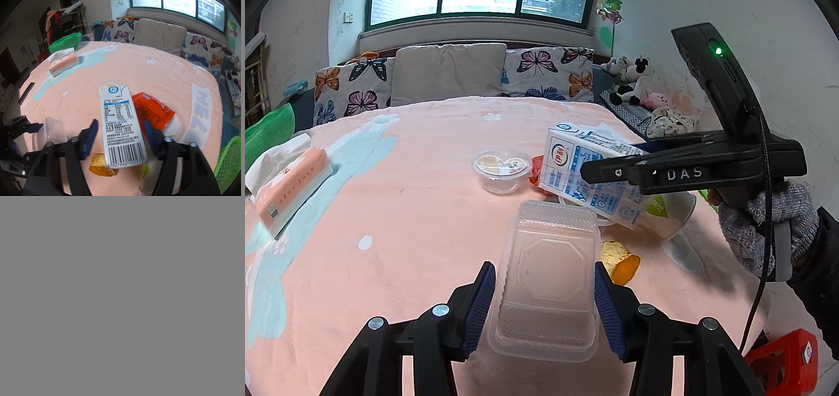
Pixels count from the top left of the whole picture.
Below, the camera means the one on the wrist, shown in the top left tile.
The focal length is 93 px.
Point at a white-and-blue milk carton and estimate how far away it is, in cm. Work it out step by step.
Location: (120, 125)
Edge pixels: (102, 128), (139, 123)
Apparent size = √((139 - 102)² + (128 - 123)²) = 37 px
True size ≈ 3.9 cm
Depth = focal length × true size / apparent size = 93 × 3.9 / 37 = 9.8 cm
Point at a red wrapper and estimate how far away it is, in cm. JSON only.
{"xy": [152, 110], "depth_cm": 17.8}
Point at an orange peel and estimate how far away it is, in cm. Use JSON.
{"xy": [101, 167], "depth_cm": 12.0}
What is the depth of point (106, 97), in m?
0.120
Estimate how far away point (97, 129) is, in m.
0.107
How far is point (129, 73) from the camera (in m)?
0.303
